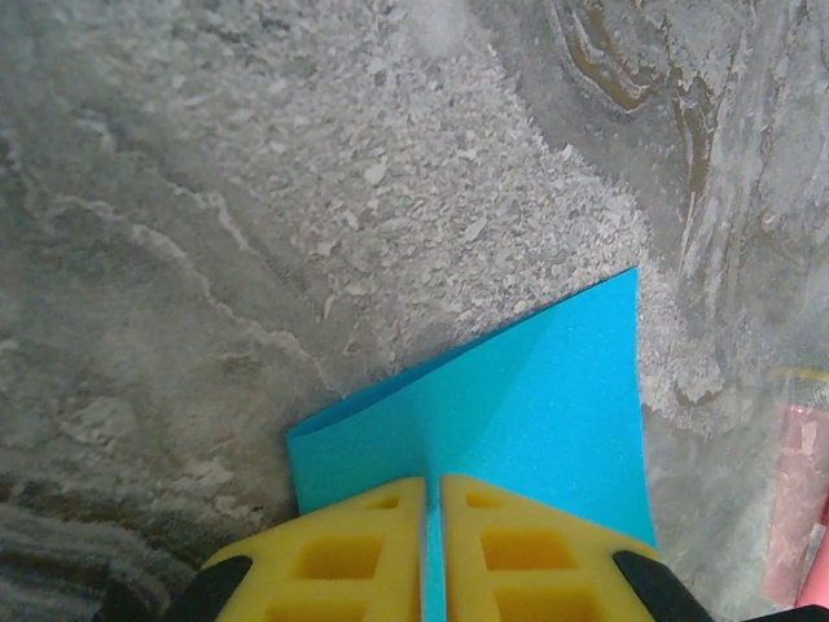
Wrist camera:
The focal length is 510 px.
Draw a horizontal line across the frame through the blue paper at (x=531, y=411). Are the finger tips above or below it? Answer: below
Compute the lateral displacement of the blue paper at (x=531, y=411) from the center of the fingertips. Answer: right 2.2 cm
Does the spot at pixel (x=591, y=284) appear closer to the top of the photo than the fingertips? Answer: yes
